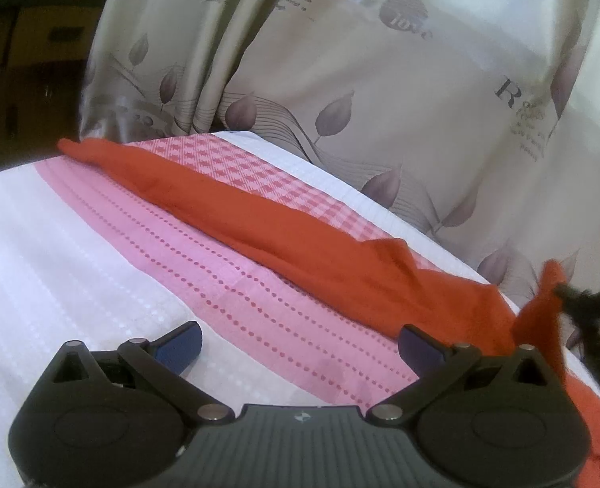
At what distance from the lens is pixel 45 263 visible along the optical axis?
13.0 centimetres

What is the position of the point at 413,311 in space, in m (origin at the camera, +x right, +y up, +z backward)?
(0.101, -0.059, -0.246)

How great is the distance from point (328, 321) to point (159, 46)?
714 mm

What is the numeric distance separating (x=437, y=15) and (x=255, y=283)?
1.638 feet

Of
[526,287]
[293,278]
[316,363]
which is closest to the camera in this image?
[316,363]

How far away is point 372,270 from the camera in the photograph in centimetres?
27.2

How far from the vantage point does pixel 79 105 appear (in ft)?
1.78

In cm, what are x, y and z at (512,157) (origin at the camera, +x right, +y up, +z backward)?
(34.7, 14.4, -37.8)

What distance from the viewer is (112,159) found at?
233mm

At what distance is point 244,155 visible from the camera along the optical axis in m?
0.41

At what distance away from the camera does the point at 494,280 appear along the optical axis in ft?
1.52

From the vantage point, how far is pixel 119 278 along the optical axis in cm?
15.4

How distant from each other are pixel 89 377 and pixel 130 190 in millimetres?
205

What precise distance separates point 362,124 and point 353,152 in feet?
0.17

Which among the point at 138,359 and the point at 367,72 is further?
the point at 367,72

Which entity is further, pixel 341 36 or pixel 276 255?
pixel 341 36

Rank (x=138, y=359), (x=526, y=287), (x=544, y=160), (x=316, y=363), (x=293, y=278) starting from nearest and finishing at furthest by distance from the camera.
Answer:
(x=138, y=359), (x=316, y=363), (x=293, y=278), (x=544, y=160), (x=526, y=287)

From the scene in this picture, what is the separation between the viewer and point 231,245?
0.730ft

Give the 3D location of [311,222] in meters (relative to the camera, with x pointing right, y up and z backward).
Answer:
(0.012, 0.022, -0.297)

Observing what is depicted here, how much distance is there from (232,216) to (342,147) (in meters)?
0.32

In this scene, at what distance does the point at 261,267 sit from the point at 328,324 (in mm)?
64

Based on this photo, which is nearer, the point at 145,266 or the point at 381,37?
the point at 145,266

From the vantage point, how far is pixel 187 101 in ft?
1.58
